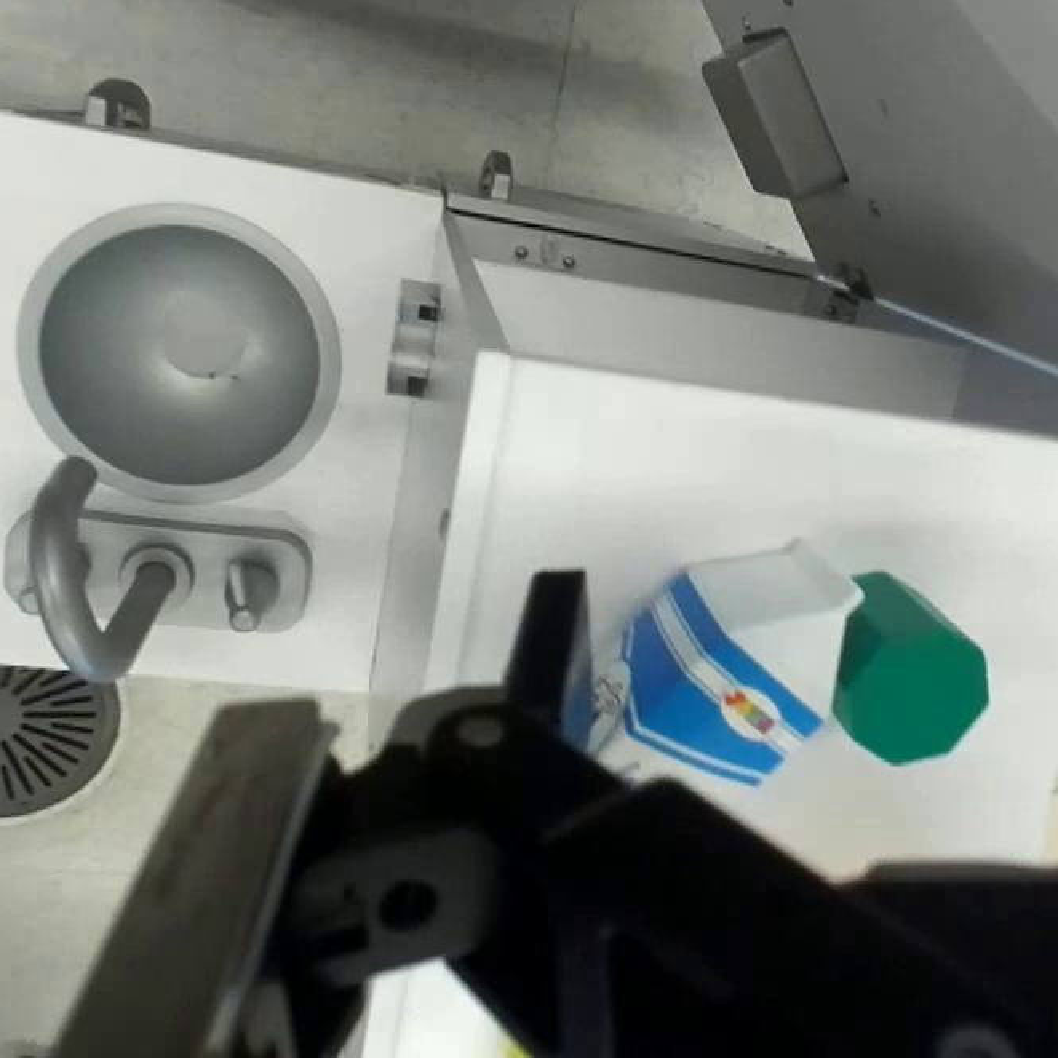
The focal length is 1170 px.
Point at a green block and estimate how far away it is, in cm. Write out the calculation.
Position in the image: (911, 700)
Endpoints: (845, 730), (942, 617)
Apparent span = sqrt((942 - 845)^2 + (730 - 617)^2) = 149 px
True span ≈ 3.8 cm
Depth = focal length * true span / apparent span = 1170 * 3.8 / 149 = 29.8 cm
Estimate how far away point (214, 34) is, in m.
1.036
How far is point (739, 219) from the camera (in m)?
1.171
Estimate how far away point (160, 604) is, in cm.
62.0
